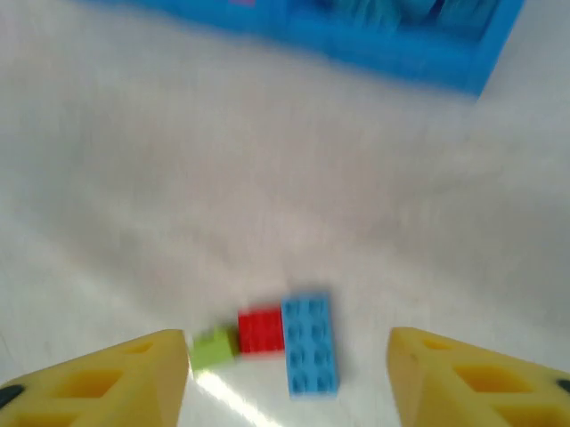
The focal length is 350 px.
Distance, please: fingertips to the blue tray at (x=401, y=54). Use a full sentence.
From the fingertips, the distance to the blue tray at (x=401, y=54) comes to 209 mm.
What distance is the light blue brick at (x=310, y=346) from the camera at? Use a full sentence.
The light blue brick at (x=310, y=346) lies at roughly 229 mm from the camera.
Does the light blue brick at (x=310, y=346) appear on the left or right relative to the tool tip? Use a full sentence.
Compared with the jaws, the light blue brick at (x=310, y=346) is off to the right.
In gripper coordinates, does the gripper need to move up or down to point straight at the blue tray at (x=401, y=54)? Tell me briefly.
It's up in the gripper's frame.
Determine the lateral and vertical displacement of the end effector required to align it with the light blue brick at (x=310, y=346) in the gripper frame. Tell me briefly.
It's 17 mm to the right and 106 mm down.
